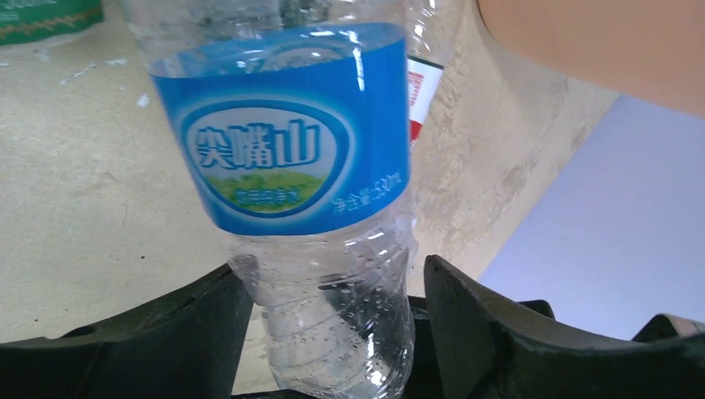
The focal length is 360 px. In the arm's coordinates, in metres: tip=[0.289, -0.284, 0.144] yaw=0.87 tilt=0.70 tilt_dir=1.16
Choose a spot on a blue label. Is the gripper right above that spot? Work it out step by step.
Blue label: at (289, 126)
Spot straight below the gripper: (217, 142)
Offset right in the picture ≈ -0.025 m (measured in the arm's xy plane; from this camera angle, the point appears right of the landing spot)
Offset up in the picture ≈ 0.074 m
Picture right, in the arm's axes = (cos(yaw), sin(yaw)) = (cos(0.87), sin(0.87)) = (0.645, 0.764)
Picture up, in the arm's axes = (-sin(yaw), cos(yaw)) = (-0.764, 0.645)
Move = offset right · picture right + offset up · picture up = -0.025 · (0.645, 0.764) + 0.074 · (-0.764, 0.645) = (-0.073, 0.029) m
Goal = tip + move = (0.289, -0.284) + (-0.073, 0.029) = (0.216, -0.255) m
Length of the move = √((-0.073)² + 0.029²) = 0.079 m
Lined up (within 0.02 m)? 0.079 ≥ 0.02, so no
